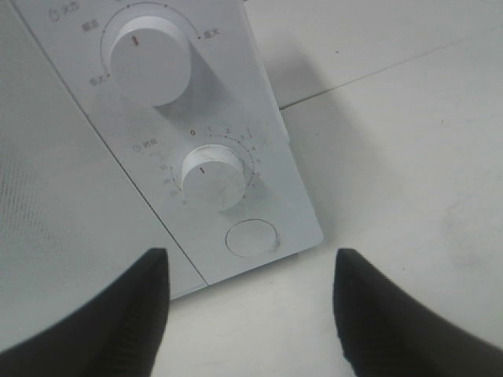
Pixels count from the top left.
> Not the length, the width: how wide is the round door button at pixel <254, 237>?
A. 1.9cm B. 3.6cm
B.
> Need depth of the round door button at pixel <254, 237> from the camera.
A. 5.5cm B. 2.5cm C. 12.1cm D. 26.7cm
D.
